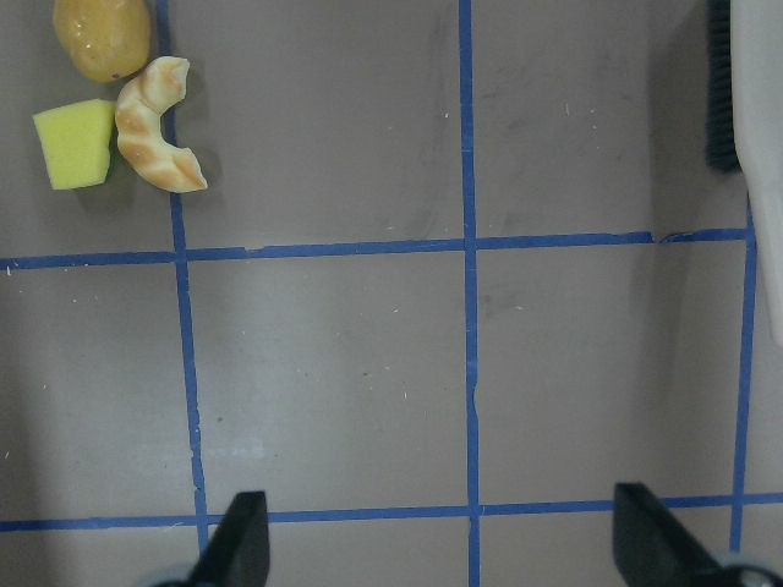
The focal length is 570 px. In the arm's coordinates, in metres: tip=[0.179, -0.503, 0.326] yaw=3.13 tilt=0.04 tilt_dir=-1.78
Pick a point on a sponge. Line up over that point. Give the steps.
Sponge: at (75, 131)
Going straight down, the gripper lands at: (408, 336)
Offset right in the picture ≈ -0.258 m
Offset up in the picture ≈ 0.172 m
Picture right, in the arm's axes = (cos(yaw), sin(yaw)) = (cos(3.13), sin(3.13)) = (-1.000, 0.012)
Picture up, in the arm's axes = (-sin(yaw), cos(yaw)) = (-0.012, -1.000)
Move = offset right × picture right + offset up × picture up = -0.258 × (-1.000, 0.012) + 0.172 × (-0.012, -1.000) = (0.256, -0.175) m
Target = tip + move = (0.179, -0.503) + (0.256, -0.175) = (0.435, -0.678) m
Length of the move = √(0.256² + (-0.175)²) = 0.310 m
Lined up before the move (within 0.02 m)? 0.310 ≥ 0.02, so no
